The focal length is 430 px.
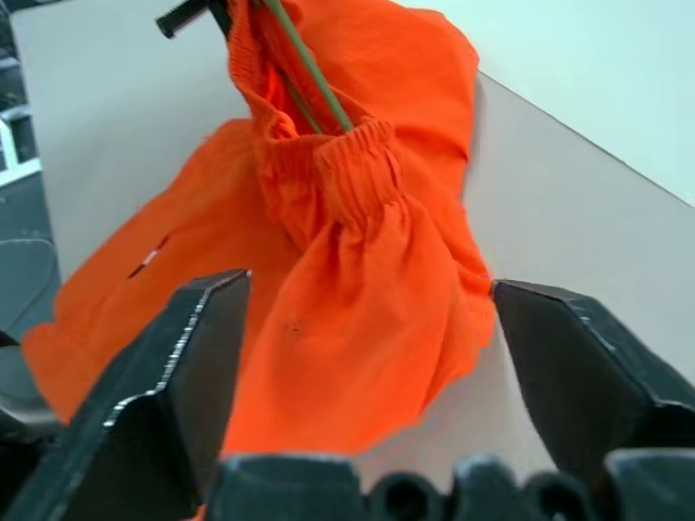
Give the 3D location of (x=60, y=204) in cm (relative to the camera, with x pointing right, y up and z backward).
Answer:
(-23.4, 4.4, -35.4)

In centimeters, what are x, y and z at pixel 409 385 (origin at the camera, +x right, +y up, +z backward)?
(2.6, -5.0, -16.6)

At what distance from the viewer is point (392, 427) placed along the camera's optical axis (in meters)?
0.168

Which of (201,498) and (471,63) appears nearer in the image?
(201,498)

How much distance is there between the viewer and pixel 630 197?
0.957ft

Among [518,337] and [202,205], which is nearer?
[518,337]

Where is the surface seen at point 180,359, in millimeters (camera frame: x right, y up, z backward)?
(-23, -15, -61)

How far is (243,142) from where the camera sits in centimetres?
33.3

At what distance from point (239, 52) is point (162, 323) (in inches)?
8.09

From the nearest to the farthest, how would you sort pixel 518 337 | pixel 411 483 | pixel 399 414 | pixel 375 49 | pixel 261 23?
pixel 411 483
pixel 518 337
pixel 399 414
pixel 261 23
pixel 375 49

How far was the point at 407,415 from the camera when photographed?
0.169 metres

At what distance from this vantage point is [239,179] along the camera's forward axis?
0.995ft

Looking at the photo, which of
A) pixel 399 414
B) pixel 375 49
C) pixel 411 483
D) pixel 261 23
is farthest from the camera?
pixel 375 49

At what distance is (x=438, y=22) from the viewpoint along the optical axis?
337 mm

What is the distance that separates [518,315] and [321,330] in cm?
9.3

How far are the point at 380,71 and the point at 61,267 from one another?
0.272m

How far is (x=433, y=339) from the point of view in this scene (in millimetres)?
165

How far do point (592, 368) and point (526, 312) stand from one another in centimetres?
2.2

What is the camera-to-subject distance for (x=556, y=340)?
0.250ft

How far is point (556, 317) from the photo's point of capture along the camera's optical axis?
0.250 feet

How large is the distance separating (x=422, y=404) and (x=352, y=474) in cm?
12.2

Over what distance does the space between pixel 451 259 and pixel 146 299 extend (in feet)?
0.594

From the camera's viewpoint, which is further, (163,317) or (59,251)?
(59,251)
